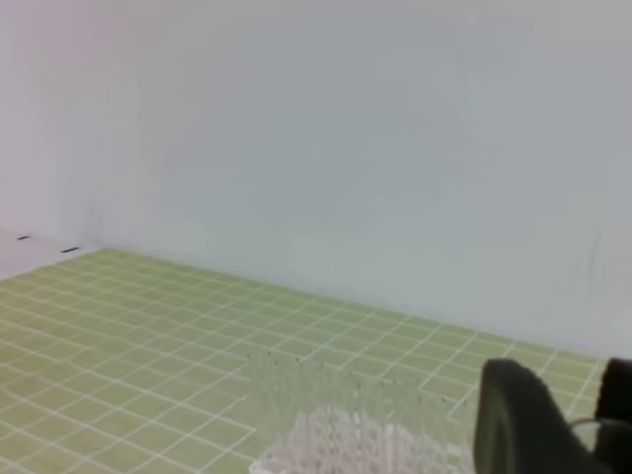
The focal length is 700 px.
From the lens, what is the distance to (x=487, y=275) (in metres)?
0.840

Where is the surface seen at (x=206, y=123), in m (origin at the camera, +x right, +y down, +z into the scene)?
(-0.154, -0.159, 0.990)

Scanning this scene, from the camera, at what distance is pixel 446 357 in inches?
31.34

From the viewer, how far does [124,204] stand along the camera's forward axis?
43.98 inches

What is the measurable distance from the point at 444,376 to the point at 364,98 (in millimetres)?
345

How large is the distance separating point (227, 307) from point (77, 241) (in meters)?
0.408

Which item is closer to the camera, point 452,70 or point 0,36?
point 452,70

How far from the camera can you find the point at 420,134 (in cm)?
83.2

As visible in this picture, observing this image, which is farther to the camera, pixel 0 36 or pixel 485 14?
pixel 0 36

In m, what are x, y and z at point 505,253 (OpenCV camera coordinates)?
(0.220, 0.020, 0.819)

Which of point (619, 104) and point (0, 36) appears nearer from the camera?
point (619, 104)

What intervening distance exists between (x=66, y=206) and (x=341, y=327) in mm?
579

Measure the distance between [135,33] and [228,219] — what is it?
291mm

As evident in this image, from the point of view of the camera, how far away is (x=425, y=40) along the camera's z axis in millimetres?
797

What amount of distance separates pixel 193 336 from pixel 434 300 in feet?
0.998

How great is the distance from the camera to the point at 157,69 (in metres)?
1.005

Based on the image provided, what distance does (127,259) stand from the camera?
110.9 cm

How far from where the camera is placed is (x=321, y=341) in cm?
83.0

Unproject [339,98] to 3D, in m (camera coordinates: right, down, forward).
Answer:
(0.028, -0.171, 0.873)

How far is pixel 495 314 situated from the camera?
0.850 m

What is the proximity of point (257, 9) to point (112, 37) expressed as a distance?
26.1 cm
